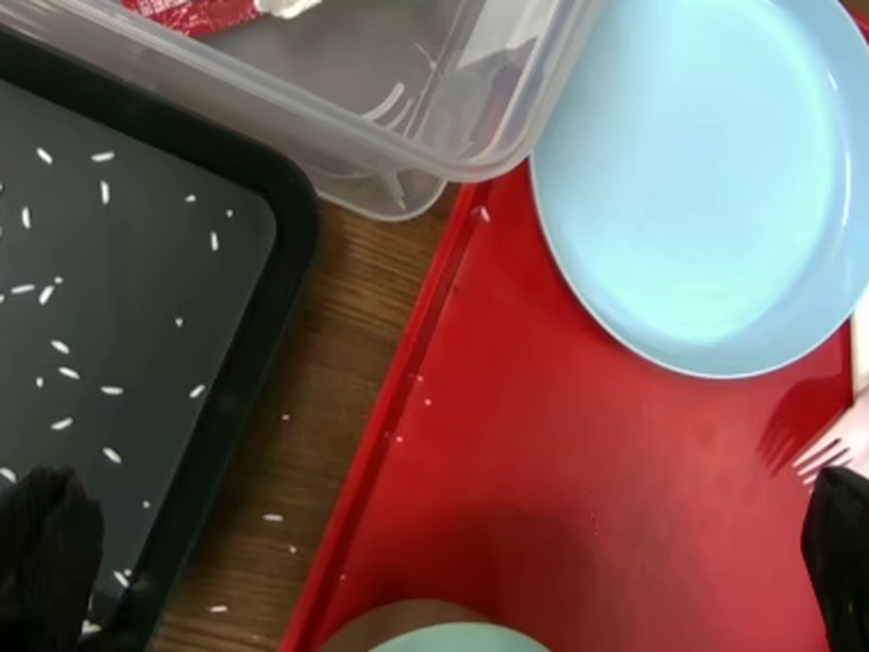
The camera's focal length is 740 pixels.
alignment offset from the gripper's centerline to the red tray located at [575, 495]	right 5.1 cm and down 15.6 cm
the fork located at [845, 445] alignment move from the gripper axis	right 17.5 cm and down 15.3 cm
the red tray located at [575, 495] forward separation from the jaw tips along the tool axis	15.9 cm
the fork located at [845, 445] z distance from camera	32.8 cm
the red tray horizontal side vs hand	right
